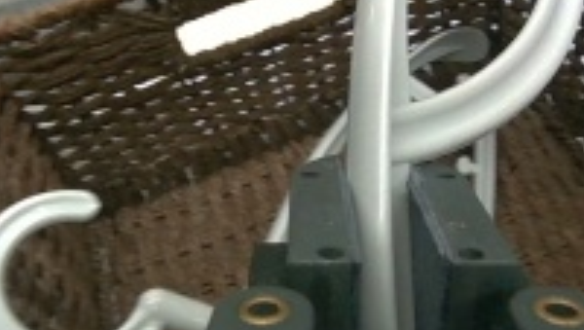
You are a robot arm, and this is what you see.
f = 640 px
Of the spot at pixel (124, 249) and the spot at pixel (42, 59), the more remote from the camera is the spot at pixel (124, 249).
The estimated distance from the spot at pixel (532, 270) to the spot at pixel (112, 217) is 21cm.
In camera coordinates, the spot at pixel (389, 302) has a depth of 9cm.
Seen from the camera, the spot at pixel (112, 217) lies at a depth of 34cm.
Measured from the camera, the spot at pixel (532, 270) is 29cm away.
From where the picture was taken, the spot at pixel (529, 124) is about 33cm away.
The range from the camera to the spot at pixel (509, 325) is 7cm.
